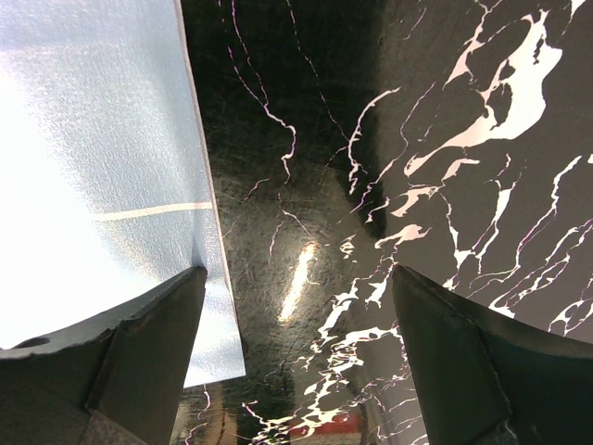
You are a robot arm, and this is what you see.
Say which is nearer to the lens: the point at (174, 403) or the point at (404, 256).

The point at (174, 403)

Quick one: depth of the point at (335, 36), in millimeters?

97 mm

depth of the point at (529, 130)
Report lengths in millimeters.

125 mm

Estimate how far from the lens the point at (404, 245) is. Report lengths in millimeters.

157 mm

